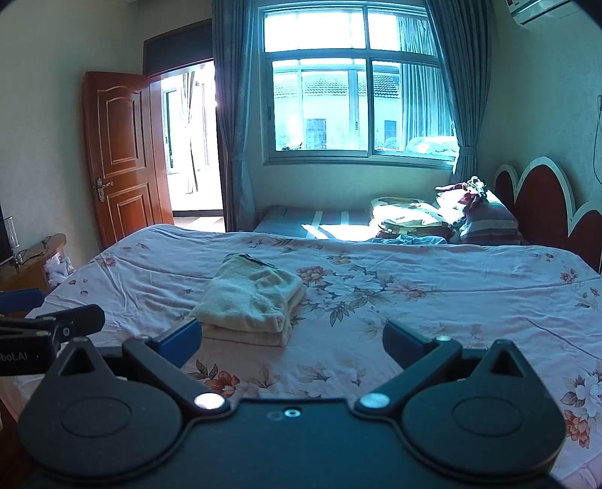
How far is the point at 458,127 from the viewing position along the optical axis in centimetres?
178.5

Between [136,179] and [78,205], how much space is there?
2.142ft

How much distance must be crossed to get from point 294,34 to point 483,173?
6.579 feet

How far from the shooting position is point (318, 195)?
231.3 cm

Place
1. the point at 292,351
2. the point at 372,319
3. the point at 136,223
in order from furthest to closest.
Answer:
the point at 136,223, the point at 372,319, the point at 292,351

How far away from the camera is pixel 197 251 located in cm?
87.2

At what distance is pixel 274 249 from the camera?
0.878 meters

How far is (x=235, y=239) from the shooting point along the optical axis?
960 millimetres

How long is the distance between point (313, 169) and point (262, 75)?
0.952 meters

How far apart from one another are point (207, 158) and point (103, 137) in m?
2.175

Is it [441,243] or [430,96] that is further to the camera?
[430,96]

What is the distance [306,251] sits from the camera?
85.6cm

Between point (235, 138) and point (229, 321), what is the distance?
1.949 metres

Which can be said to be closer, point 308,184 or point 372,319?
point 372,319

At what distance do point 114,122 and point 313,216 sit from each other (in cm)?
191.8

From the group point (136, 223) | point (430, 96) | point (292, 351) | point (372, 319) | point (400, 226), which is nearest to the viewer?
point (292, 351)

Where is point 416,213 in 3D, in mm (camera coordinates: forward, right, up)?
(1723, 812, 284)

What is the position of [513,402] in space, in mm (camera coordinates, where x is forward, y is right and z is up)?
(46, 54, -36)

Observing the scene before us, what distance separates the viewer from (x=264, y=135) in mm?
2224

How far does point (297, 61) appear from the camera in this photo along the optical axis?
197.3cm

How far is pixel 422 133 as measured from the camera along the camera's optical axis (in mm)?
2075

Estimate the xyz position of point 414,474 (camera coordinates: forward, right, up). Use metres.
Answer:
(0.036, 0.022, -0.040)

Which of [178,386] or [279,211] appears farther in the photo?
[279,211]
